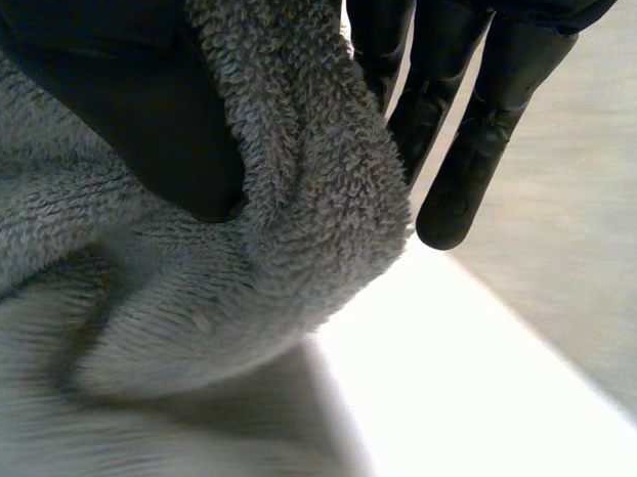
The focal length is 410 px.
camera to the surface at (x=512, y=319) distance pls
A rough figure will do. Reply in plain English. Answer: The surface at (x=512, y=319) appears at a camera distance of 51 centimetres.
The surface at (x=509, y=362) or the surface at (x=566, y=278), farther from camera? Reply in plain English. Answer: Between the surface at (x=509, y=362) and the surface at (x=566, y=278), the object deeper in the scene is the surface at (x=566, y=278).
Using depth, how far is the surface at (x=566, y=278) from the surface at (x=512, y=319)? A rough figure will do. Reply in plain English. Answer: Taking depth into account, the surface at (x=566, y=278) and the surface at (x=512, y=319) are 8 centimetres apart.
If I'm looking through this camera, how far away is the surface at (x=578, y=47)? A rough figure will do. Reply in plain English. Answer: The surface at (x=578, y=47) lies at roughly 51 centimetres from the camera.
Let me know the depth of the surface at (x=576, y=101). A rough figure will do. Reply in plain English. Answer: The z-distance from the camera to the surface at (x=576, y=101) is 51 centimetres.
